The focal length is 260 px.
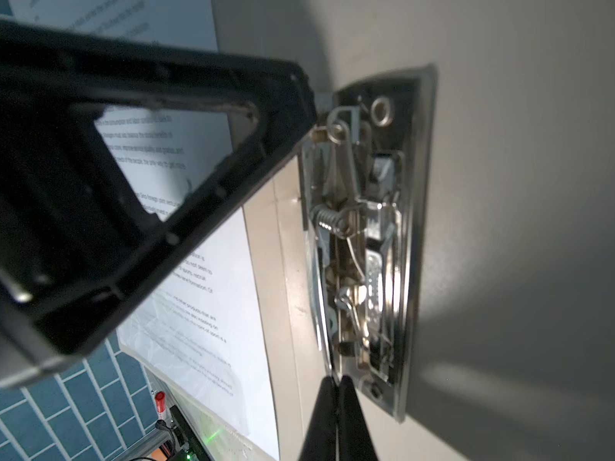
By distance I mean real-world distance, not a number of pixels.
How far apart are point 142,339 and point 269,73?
26.8cm

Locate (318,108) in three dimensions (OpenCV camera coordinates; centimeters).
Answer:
(0.4, -3.1, 7.2)

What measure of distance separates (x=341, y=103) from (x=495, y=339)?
0.223 ft

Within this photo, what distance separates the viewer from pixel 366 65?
6.2cm

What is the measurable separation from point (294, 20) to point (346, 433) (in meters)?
0.102

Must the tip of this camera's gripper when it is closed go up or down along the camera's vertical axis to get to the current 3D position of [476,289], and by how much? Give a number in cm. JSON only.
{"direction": "up", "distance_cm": 4.1}

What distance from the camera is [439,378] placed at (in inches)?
2.91

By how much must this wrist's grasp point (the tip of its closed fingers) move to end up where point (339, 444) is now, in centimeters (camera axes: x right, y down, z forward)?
(-0.1, -0.4, -2.9)

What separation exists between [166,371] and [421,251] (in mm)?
254

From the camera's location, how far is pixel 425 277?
2.69 inches

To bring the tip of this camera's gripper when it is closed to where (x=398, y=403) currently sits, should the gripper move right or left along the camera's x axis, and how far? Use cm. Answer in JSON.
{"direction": "right", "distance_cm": 2.3}

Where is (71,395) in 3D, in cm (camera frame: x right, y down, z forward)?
(-48.4, 32.1, 57.6)

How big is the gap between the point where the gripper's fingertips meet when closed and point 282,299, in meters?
0.039

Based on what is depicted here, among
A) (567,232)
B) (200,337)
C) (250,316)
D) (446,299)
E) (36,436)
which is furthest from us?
(36,436)

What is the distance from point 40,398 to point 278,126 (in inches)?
30.20

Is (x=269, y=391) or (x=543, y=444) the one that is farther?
(x=269, y=391)

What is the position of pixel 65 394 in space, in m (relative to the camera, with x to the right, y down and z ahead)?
(-0.488, 0.313, 0.569)

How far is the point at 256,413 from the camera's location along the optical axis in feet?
0.555

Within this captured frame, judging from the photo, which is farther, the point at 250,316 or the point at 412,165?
the point at 250,316

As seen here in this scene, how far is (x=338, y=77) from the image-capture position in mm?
67

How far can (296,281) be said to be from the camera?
104 millimetres

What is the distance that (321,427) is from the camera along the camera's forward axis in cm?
6.7

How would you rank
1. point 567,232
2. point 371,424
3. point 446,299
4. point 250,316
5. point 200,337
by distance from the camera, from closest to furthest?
point 567,232 → point 446,299 → point 371,424 → point 250,316 → point 200,337

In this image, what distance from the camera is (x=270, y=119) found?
0.209 ft

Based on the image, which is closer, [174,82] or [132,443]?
[174,82]

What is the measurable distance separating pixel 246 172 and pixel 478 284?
61mm

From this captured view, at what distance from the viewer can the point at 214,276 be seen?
0.473ft
